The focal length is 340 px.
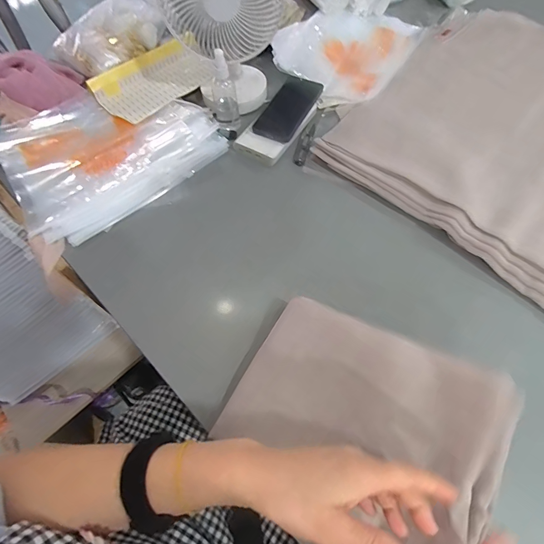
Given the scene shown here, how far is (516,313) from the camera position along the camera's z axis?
448 mm

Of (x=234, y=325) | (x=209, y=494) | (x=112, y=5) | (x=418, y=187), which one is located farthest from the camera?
(x=112, y=5)

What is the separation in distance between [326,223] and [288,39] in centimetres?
39.4

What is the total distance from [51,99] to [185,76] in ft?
0.82

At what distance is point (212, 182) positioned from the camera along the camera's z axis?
581 millimetres

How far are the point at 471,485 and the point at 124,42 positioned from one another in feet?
2.94

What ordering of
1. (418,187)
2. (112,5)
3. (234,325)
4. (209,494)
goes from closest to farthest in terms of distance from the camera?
(209,494), (418,187), (234,325), (112,5)

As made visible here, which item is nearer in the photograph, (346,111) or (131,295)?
(131,295)

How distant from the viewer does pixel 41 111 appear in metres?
0.62

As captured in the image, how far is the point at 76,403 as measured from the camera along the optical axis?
81.9cm

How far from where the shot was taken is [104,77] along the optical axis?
25.57 inches

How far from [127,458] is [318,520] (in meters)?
0.15

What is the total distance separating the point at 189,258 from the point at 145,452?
0.34 metres

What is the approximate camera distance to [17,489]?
0.27m

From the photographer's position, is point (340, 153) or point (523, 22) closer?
point (340, 153)

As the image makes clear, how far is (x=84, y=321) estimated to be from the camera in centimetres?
81.1

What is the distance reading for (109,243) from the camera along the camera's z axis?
54.1cm

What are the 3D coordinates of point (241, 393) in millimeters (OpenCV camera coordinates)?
(-34, 139, 390)

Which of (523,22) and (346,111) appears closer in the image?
(346,111)

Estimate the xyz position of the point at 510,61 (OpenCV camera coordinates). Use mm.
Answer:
(455, -403, 653)

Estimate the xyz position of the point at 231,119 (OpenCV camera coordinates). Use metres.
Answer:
(-0.073, -0.275, 0.618)

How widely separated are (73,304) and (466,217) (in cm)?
76.6

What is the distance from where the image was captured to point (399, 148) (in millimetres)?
555
